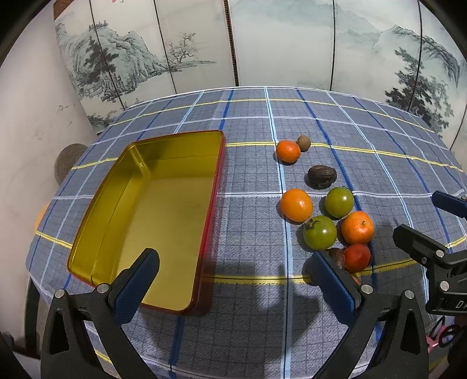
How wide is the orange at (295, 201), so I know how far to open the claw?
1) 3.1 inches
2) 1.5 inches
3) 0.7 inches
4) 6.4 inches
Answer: 2)
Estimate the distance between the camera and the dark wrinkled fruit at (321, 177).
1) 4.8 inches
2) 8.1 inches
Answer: 2)
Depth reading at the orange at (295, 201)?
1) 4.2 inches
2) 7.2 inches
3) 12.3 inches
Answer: 2)
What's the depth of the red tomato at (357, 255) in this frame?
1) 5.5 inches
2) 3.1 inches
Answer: 1)
